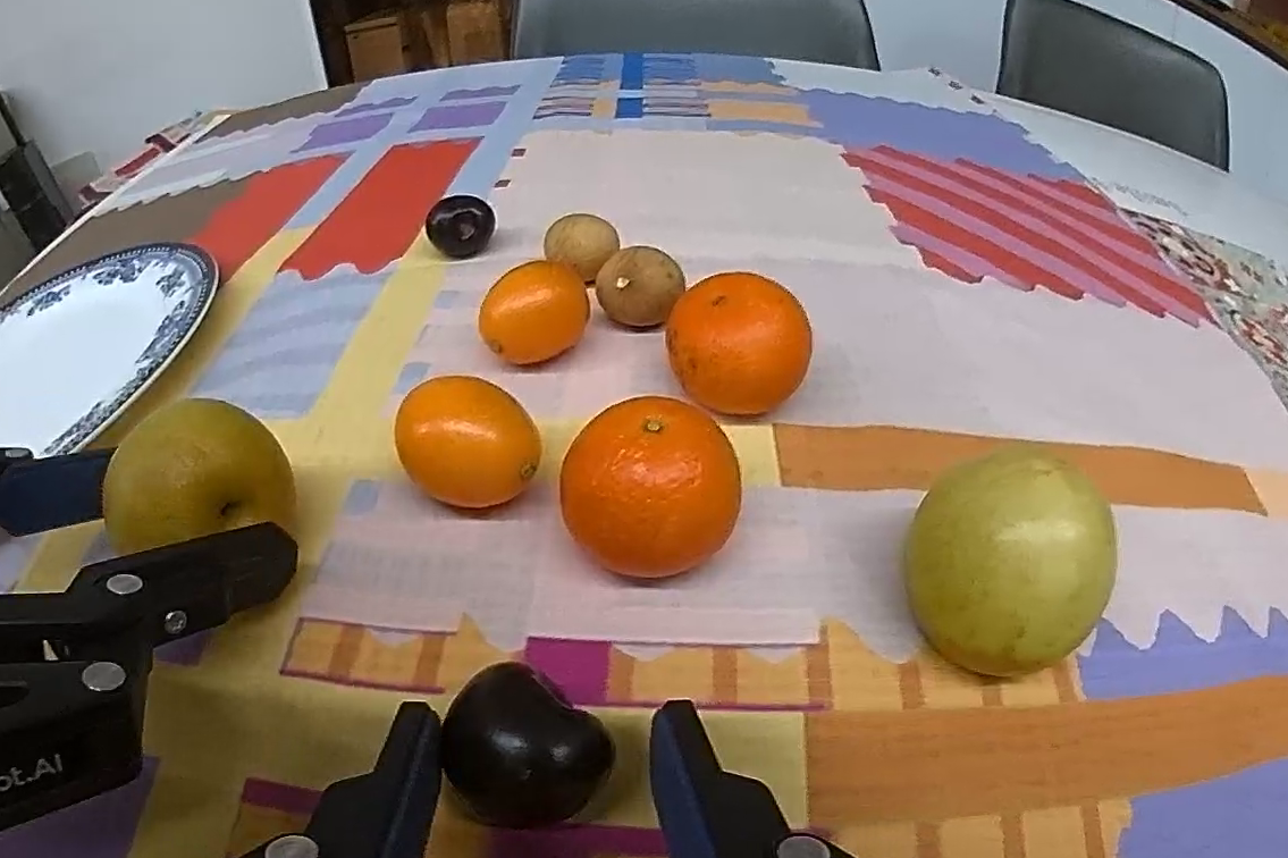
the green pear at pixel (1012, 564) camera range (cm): 11.0
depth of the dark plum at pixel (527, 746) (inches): 4.3
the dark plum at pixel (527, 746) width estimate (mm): 30
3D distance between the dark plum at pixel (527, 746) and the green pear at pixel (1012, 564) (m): 0.095
